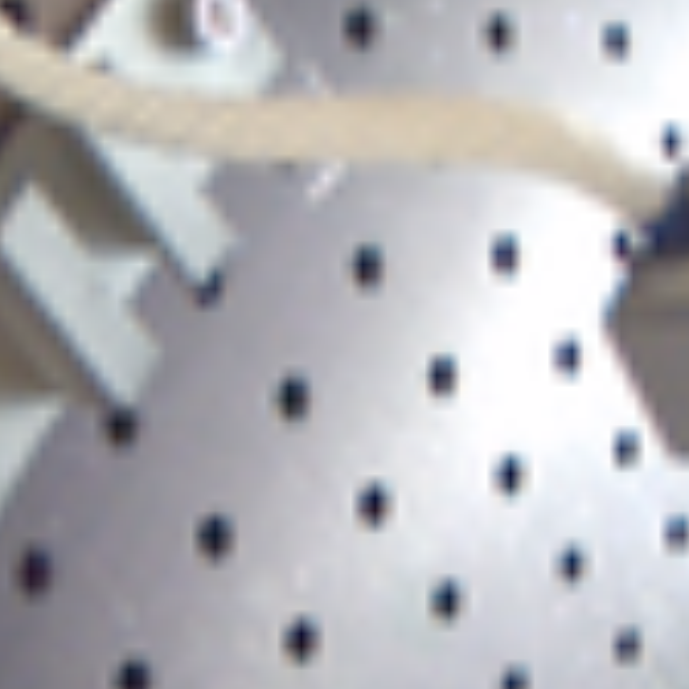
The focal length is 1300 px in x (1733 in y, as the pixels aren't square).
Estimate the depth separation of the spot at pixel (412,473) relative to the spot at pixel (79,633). About 0.038 m.
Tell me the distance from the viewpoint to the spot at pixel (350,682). About 0.250 m.
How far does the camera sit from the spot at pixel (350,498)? About 0.249 m.
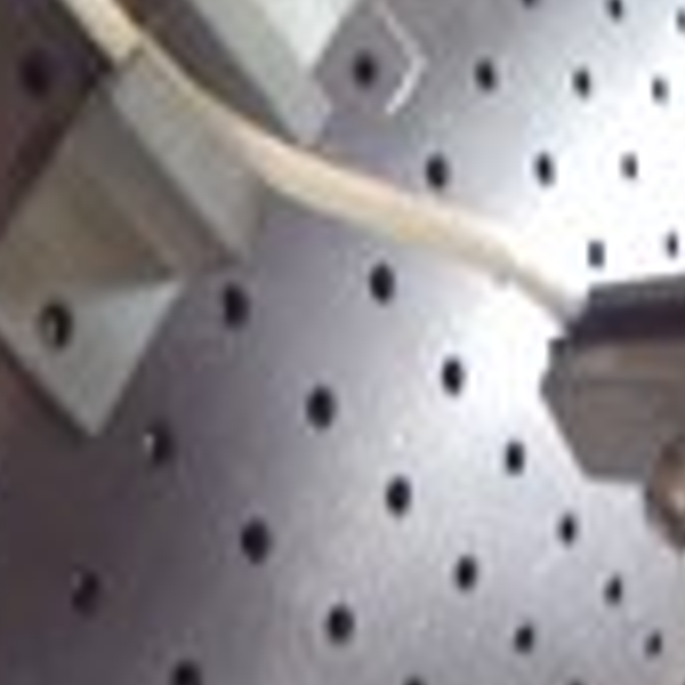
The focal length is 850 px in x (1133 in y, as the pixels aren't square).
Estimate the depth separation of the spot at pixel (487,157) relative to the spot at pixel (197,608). About 0.039 m.
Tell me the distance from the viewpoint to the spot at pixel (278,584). About 0.167 m.
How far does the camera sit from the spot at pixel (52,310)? About 0.146 m.
